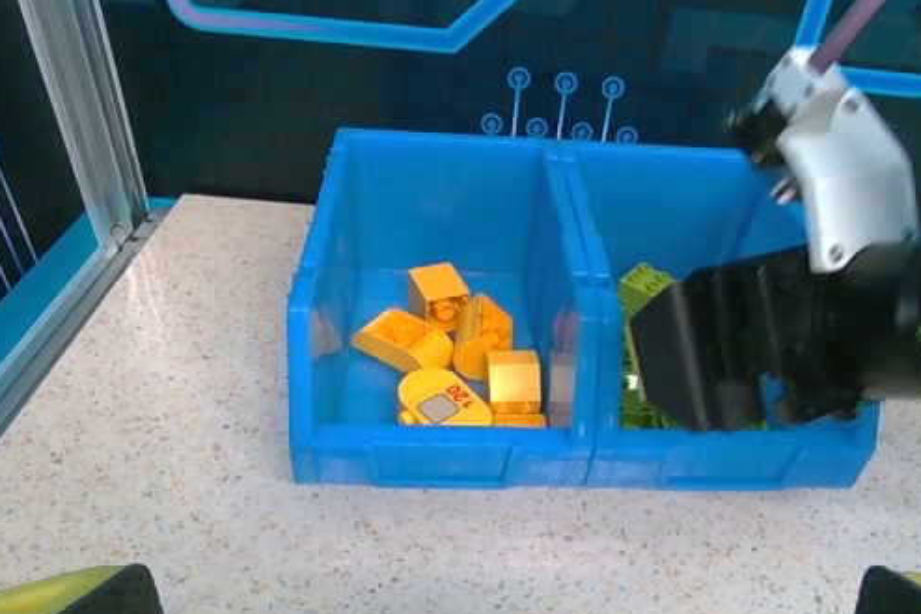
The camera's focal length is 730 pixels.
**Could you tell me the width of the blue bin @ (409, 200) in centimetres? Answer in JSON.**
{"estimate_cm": 15.1}

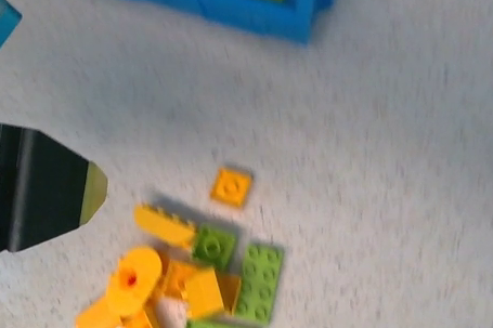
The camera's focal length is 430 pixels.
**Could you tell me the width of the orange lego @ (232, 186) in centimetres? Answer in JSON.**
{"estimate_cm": 3.2}

